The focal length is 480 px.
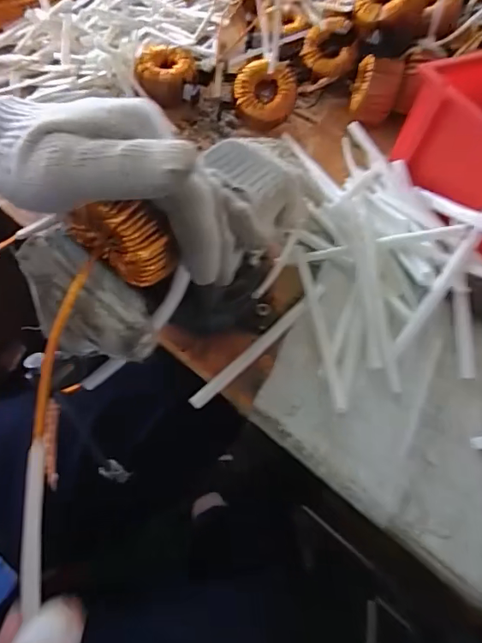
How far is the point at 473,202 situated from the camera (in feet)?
1.504

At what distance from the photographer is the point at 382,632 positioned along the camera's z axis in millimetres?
1074

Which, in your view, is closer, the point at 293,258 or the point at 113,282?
the point at 113,282

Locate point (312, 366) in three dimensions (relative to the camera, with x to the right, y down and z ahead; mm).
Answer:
(57, 36, 413)

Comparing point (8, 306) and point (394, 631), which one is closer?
point (8, 306)

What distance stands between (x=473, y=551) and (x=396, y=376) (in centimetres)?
13.3

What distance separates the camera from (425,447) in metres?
0.394

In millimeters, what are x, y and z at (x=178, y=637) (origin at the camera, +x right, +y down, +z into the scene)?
(-151, 717, 1109)

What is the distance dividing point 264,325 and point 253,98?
0.279m

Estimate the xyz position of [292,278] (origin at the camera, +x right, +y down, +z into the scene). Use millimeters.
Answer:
(45, -42, 465)

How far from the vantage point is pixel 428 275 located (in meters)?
0.436

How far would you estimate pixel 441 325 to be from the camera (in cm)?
44.4

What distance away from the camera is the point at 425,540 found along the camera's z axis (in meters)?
0.358

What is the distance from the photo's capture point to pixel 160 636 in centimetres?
111.9

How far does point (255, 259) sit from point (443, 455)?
210 millimetres

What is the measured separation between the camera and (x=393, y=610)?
1.086m

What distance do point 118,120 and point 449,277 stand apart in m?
0.323

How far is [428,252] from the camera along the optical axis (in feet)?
1.479

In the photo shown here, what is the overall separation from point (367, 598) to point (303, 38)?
3.657 feet

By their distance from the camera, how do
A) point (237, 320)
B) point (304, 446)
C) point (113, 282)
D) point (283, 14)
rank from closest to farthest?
point (113, 282)
point (304, 446)
point (237, 320)
point (283, 14)

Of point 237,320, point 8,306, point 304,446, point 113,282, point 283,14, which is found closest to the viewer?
point 113,282

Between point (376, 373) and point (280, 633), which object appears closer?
point (376, 373)

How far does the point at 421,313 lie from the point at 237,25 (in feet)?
1.680
